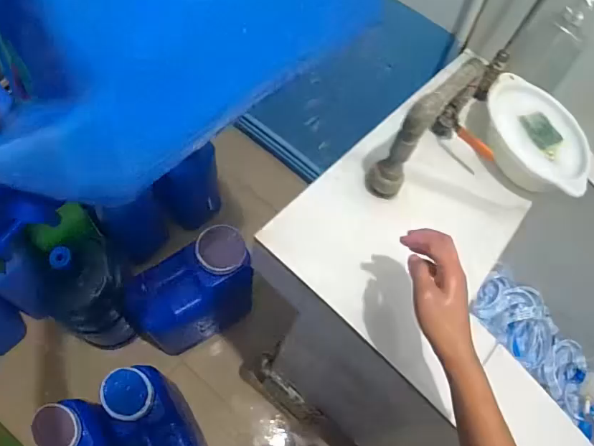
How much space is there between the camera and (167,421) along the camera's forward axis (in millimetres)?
873

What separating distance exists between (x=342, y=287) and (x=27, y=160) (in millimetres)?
394

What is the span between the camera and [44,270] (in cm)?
95.7

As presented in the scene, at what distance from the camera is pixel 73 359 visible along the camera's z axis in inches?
47.00

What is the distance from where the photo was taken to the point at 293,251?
1.805ft

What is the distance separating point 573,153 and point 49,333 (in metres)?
1.454

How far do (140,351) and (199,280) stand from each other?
0.456m

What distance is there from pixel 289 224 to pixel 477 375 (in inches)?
11.70

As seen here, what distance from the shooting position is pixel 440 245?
16.82 inches

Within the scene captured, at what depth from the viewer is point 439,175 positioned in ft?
2.135

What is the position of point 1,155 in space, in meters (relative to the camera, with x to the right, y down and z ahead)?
(-0.181, -0.048, 0.229)

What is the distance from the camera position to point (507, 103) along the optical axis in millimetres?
641

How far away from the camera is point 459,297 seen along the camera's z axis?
404 millimetres

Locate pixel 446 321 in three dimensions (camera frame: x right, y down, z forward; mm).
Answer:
(141, 87, 388)

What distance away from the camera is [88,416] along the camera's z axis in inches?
32.27

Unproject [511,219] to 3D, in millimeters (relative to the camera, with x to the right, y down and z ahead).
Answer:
(337, -14, 637)
